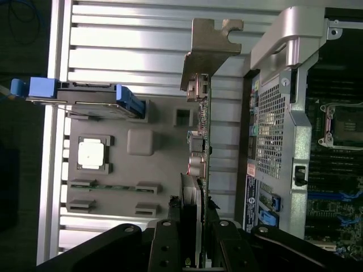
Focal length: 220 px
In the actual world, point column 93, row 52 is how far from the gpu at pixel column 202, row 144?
33.9 centimeters.
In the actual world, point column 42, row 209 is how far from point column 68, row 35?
31.4 centimeters.
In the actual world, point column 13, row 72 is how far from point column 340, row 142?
157.7 centimeters.
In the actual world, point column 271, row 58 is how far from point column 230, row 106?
9.9 centimeters.
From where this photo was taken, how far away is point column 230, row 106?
38.8 centimeters.
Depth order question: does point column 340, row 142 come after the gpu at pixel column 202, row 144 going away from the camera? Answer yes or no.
Yes.
